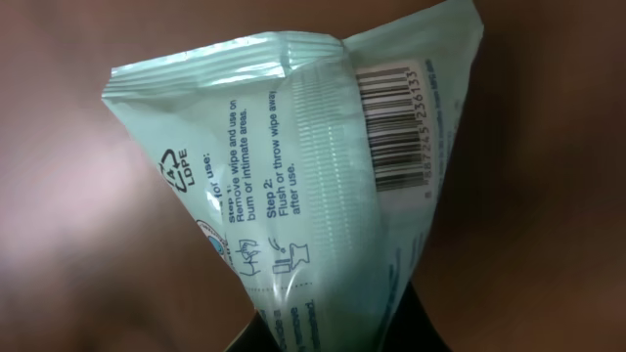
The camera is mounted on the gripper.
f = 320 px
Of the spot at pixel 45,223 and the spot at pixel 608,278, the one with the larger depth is the spot at pixel 608,278.
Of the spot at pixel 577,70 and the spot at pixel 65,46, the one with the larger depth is the spot at pixel 577,70.
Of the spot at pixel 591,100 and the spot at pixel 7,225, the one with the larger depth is the spot at pixel 591,100.
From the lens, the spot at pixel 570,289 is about 21.2 cm away.
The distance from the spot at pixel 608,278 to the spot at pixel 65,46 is 34.7 cm.
